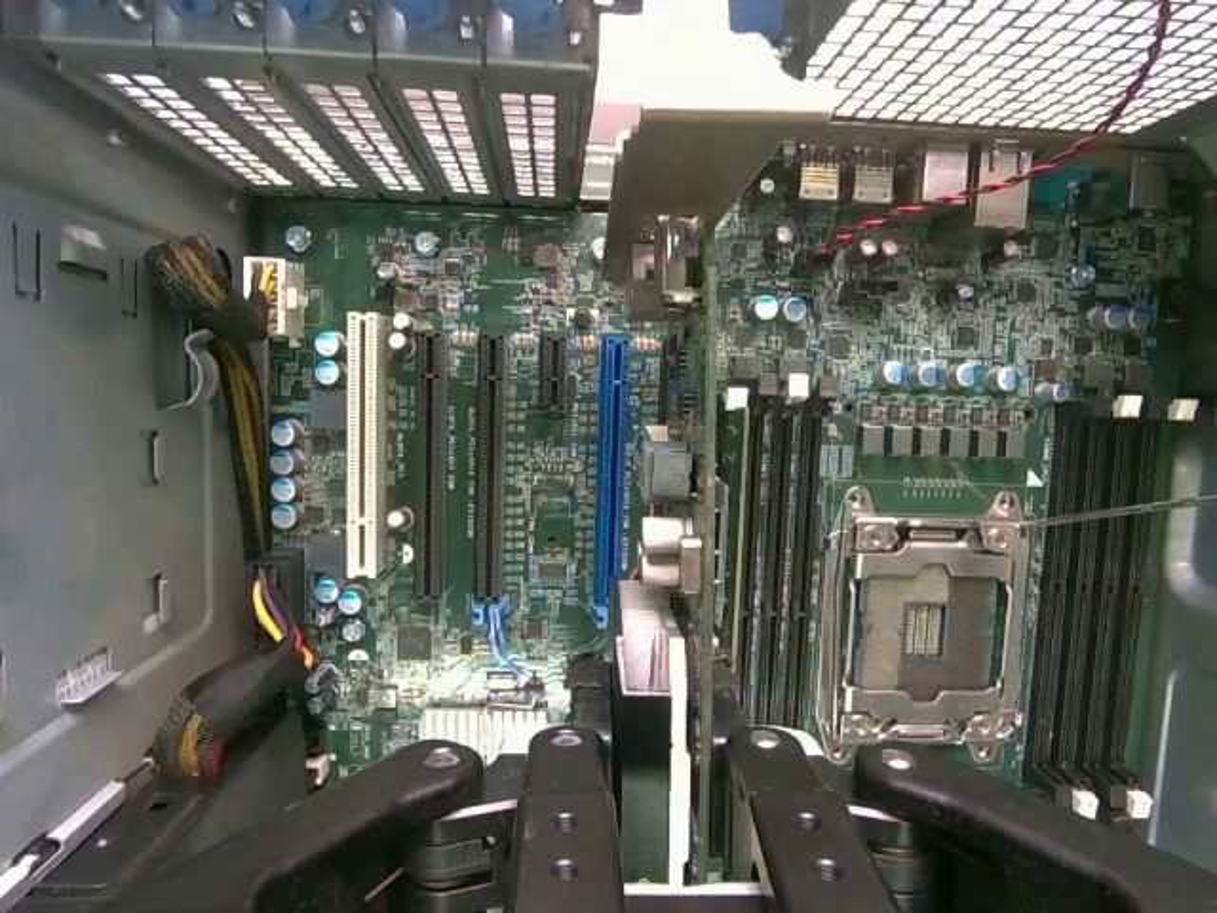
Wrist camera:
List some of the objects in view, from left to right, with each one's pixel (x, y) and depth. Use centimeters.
1. cylindrical capacitor: [284, 516]; 24.4 cm
2. cylindrical capacitor: [286, 489]; 24.4 cm
3. cylindrical capacitor: [289, 432]; 24.3 cm
4. cylindrical capacitor: [289, 459]; 24.3 cm
5. cylindrical capacitor: [326, 588]; 24.8 cm
6. cylindrical capacitor: [328, 345]; 24.2 cm
7. cylindrical capacitor: [328, 373]; 24.2 cm
8. cylindrical capacitor: [352, 598]; 24.9 cm
9. white expansion slot: [366, 333]; 23.6 cm
10. black expansion slot: [432, 398]; 24.9 cm
11. black memory slot: [491, 419]; 25.2 cm
12. blue expansion slot: [615, 349]; 24.7 cm
13. cylindrical capacitor: [763, 309]; 25.0 cm
14. cylindrical capacitor: [795, 309]; 25.1 cm
15. cylindrical capacitor: [892, 373]; 25.4 cm
16. silver CPU socket: [923, 624]; 26.8 cm
17. cylindrical capacitor: [1001, 379]; 25.6 cm
18. cylindrical capacitor: [1048, 392]; 26.1 cm
19. black expansion slot: [1094, 586]; 27.3 cm
20. cylindrical capacitor: [1115, 316]; 25.7 cm

